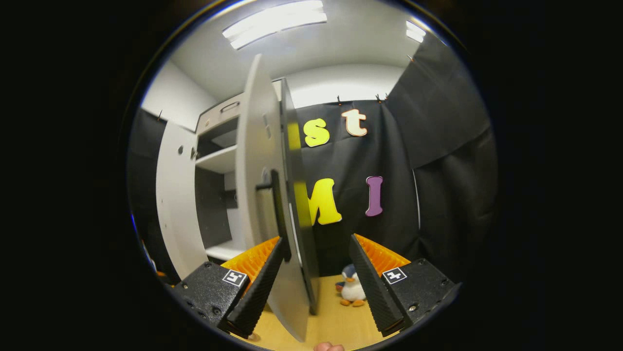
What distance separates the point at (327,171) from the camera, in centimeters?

Its depth is about 89.4 centimeters.

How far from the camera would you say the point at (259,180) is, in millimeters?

Approximately 213 millimeters.

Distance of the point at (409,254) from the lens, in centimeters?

I'd say 78.7 centimeters.

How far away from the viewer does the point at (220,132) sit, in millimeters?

577 millimeters, roughly.

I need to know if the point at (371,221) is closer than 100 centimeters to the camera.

yes

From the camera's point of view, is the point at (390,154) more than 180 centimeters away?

no

